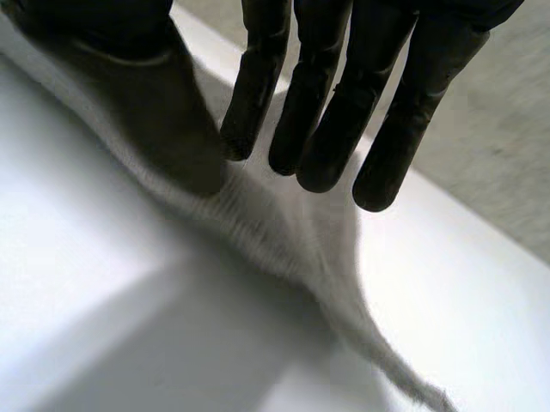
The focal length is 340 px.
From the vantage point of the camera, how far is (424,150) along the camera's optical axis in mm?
635

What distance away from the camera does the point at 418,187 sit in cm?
57.4

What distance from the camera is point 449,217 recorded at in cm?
54.2

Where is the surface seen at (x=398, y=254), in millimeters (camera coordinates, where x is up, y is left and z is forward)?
(-63, -155, 414)

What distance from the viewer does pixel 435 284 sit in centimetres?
40.3

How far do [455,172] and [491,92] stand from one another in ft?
0.475

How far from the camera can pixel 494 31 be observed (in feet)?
1.752

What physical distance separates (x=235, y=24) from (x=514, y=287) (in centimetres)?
71.2

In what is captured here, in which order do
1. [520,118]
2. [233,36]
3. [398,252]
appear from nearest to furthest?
[398,252]
[520,118]
[233,36]

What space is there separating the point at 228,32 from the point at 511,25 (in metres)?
0.532

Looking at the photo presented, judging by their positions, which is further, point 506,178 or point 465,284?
point 506,178

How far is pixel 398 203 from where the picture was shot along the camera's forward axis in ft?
1.650

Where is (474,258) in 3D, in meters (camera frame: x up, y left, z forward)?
(-0.080, -0.291, 0.482)

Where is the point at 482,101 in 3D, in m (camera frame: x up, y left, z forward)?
(0.173, -0.357, 0.570)

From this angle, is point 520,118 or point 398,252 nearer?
point 398,252

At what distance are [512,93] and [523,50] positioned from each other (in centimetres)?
6.5

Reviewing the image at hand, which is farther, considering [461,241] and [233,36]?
[233,36]

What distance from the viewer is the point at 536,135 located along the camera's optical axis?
21.66 inches

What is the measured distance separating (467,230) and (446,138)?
17.8cm

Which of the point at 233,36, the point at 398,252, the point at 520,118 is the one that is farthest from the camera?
the point at 233,36

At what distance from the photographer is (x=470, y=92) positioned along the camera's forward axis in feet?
1.881

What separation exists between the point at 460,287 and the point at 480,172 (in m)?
0.282

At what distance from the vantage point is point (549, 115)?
535 mm
